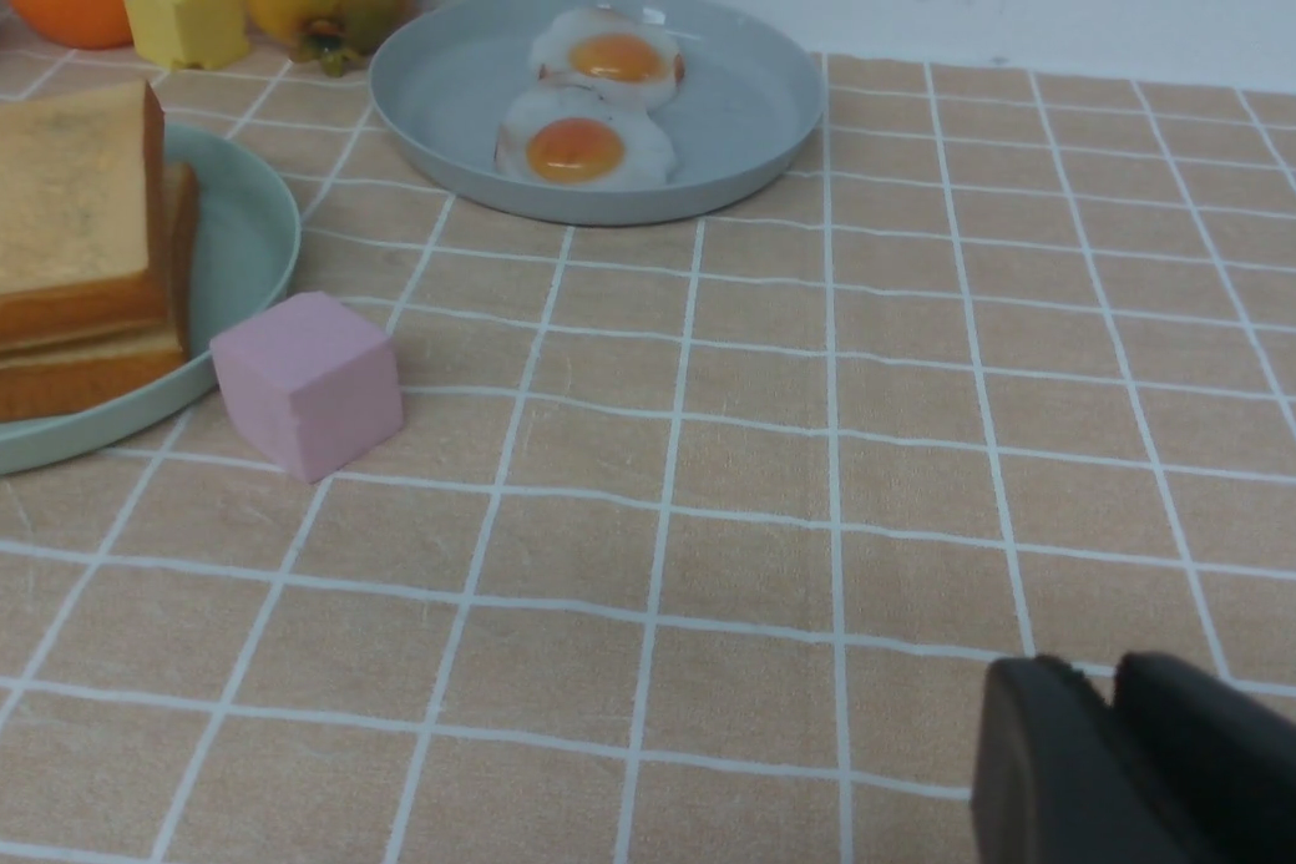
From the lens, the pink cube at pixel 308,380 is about 12 inches away.
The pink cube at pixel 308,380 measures 2 inches across.
